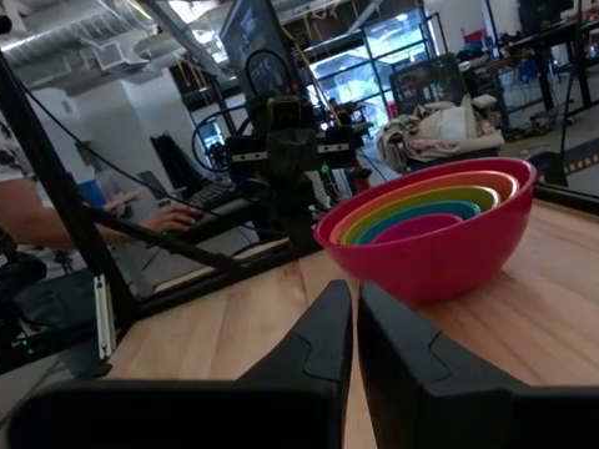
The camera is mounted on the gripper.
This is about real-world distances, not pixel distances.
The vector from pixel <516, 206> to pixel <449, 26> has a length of 5129 mm.
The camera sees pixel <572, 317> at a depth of 341 mm.
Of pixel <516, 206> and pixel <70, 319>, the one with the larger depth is pixel <70, 319>.
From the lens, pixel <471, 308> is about 408 mm away.
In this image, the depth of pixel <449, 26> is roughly 4679 mm.
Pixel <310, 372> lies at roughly 60 mm from the camera.
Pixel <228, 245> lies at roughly 1020 mm from the camera.
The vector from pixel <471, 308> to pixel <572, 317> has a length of 91 mm.
